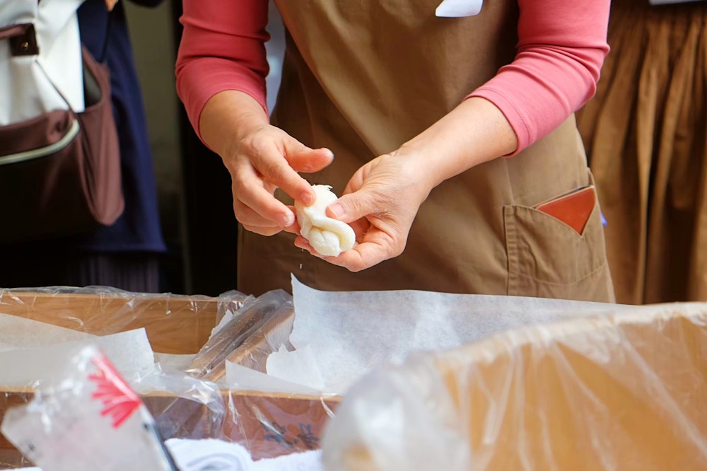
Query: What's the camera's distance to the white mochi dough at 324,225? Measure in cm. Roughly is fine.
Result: around 109 cm
